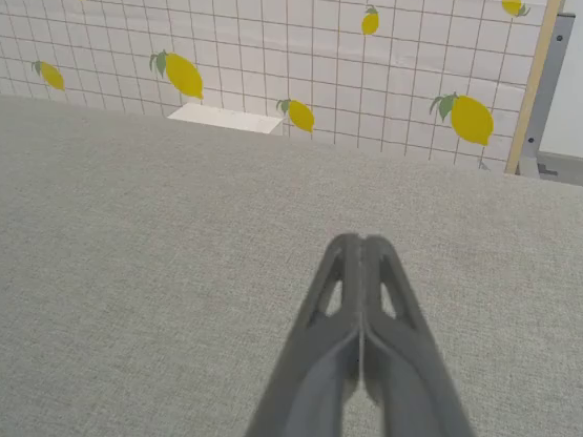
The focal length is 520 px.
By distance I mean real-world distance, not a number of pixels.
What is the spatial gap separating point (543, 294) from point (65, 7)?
110.7cm

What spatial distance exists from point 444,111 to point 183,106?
21.74 inches

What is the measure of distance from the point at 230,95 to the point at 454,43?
46.0 cm

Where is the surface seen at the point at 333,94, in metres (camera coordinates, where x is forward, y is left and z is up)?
(0.999, -0.084, 0.242)

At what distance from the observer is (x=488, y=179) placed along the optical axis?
449 millimetres

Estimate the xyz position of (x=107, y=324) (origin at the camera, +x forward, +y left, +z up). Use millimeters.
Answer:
(310, 103, -60)

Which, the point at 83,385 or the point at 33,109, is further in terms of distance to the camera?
the point at 33,109

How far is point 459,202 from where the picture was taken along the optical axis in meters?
0.413

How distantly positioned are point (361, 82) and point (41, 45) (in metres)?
0.719

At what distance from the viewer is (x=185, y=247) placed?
1.190 ft

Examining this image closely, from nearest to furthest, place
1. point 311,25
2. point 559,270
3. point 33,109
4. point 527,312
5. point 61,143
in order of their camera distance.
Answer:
point 527,312, point 559,270, point 61,143, point 33,109, point 311,25

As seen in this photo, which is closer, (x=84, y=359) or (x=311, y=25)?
(x=84, y=359)

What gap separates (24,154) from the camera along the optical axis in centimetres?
47.4

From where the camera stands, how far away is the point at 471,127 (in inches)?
36.92

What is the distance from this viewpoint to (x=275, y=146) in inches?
19.57

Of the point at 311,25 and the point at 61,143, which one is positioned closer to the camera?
the point at 61,143

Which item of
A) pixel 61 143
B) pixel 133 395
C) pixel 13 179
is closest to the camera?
pixel 133 395

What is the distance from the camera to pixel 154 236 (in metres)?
0.373

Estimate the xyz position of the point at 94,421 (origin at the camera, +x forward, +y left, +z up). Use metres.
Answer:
(0.264, 0.094, -0.098)

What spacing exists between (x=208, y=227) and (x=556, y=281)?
0.794 ft

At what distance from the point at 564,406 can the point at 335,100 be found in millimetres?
819

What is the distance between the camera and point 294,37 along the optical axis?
0.962m

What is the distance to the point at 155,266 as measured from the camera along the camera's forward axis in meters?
0.347
